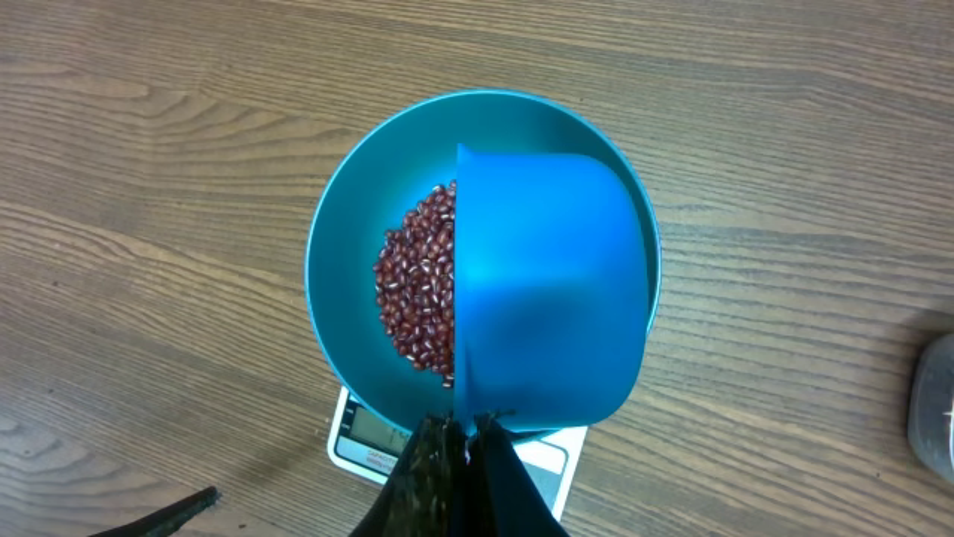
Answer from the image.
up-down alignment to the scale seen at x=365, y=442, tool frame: Down 160 mm
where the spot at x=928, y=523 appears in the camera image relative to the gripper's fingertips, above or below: Below
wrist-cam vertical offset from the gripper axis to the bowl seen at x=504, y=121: Up 35 mm
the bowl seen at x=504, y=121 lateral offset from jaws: Right 15 mm
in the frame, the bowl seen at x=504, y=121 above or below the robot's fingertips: Above
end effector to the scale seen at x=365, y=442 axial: 162 mm
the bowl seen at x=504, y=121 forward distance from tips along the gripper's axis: 186 mm
